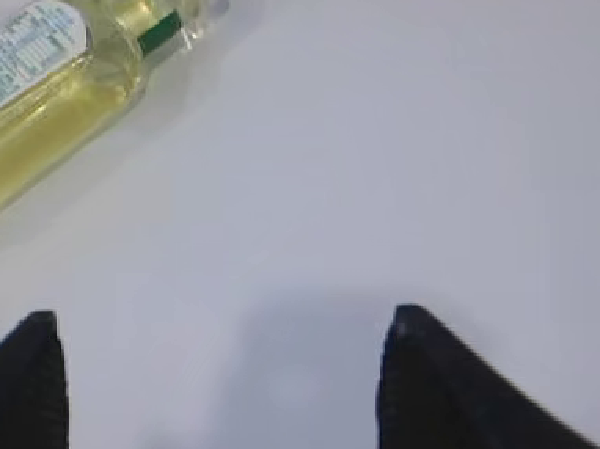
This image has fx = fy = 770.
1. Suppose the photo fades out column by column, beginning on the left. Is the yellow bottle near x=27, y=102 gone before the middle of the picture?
yes
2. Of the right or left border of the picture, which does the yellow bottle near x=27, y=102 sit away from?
right
